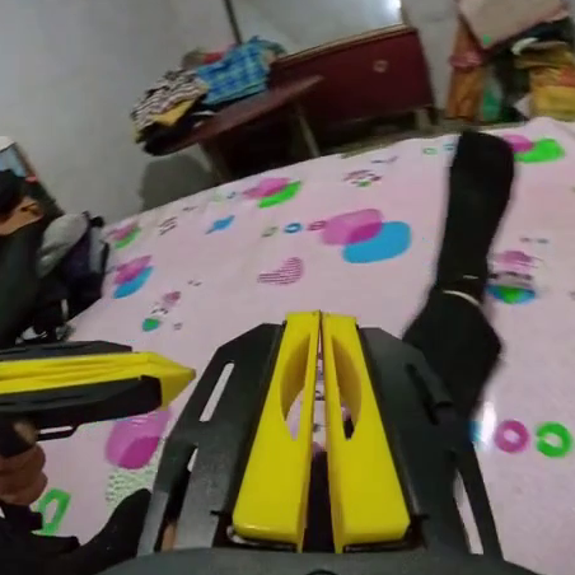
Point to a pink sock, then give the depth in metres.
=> I can't find the pink sock in this picture.
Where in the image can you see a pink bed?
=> (373, 223)
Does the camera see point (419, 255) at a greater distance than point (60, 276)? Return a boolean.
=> false
